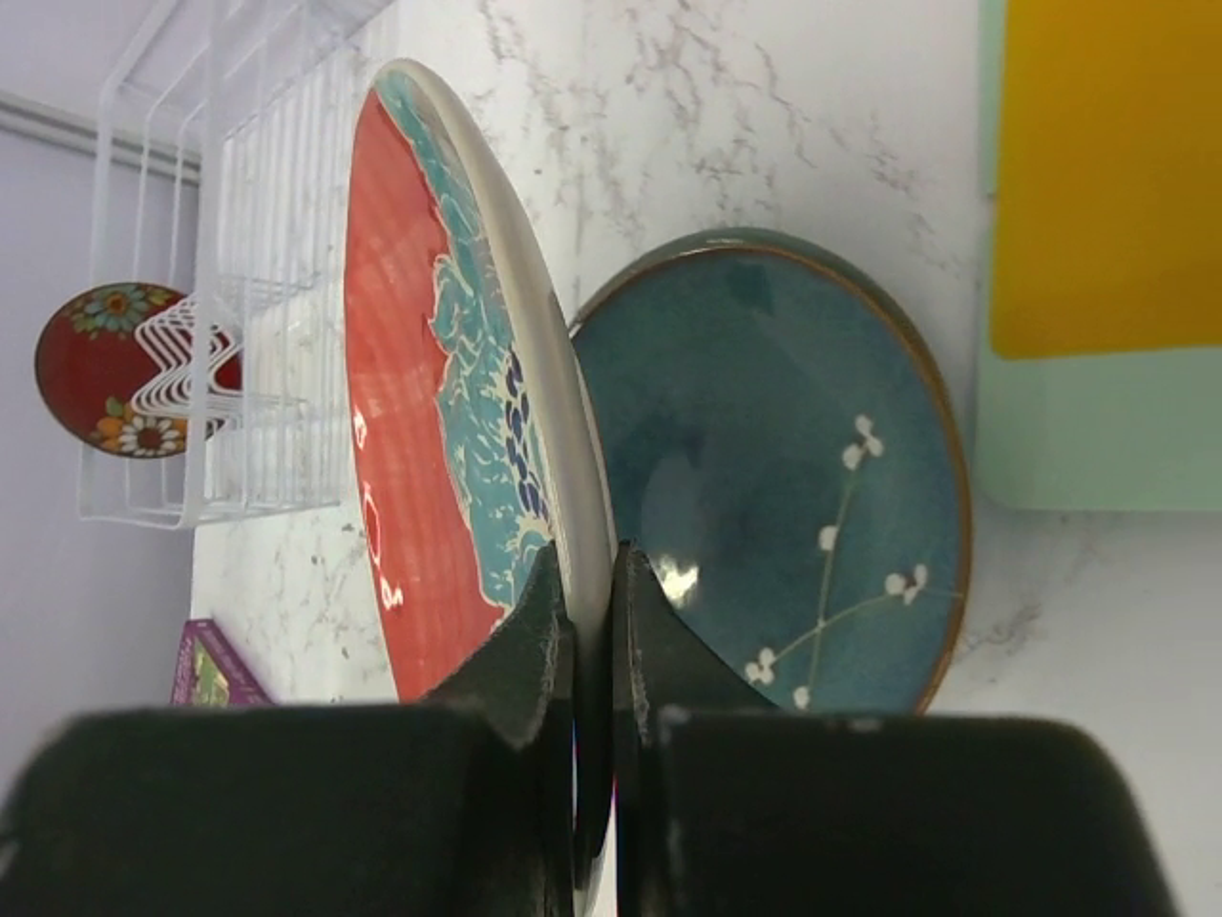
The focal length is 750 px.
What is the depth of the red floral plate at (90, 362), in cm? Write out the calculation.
Physical size ≈ 15.0 cm
Opposite edges: (107, 285), (112, 453)
Apparent size = √((112 - 107)² + (453 - 285)²) = 168 px
Depth = focal length × physical size / apparent size = 750 × 15.0 / 168 = 67.0 cm
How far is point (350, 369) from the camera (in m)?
0.272
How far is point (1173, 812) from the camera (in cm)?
21.0
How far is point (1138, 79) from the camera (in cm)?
22.0
